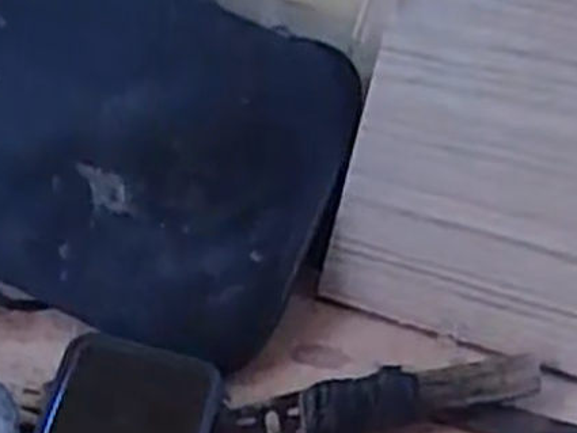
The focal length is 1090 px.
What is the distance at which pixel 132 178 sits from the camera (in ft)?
1.81

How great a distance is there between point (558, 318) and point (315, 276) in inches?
5.43

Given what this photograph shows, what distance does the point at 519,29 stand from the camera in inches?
20.48

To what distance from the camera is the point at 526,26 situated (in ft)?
1.70

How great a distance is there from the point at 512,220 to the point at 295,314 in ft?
0.41

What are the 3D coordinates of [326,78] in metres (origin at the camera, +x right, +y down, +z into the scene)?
(0.018, -0.068, 0.549)

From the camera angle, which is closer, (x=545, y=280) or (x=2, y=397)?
(x=2, y=397)

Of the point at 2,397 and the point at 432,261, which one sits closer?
the point at 2,397

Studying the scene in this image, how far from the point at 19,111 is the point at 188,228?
0.11 meters

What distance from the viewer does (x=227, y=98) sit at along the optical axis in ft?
1.79

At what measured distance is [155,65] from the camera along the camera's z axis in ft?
1.77

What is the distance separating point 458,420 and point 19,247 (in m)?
0.24

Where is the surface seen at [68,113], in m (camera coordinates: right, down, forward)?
(-0.112, -0.053, 0.550)

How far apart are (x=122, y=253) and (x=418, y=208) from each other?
15.3cm

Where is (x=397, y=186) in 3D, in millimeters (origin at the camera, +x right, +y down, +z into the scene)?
(54, -15, 565)

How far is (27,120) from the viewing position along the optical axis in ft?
1.82

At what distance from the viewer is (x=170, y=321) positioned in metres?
0.55

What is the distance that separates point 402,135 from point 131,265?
0.15 meters

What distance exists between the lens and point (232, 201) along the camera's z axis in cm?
55.6

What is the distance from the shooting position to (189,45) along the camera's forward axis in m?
0.54

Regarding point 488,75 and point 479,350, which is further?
point 479,350
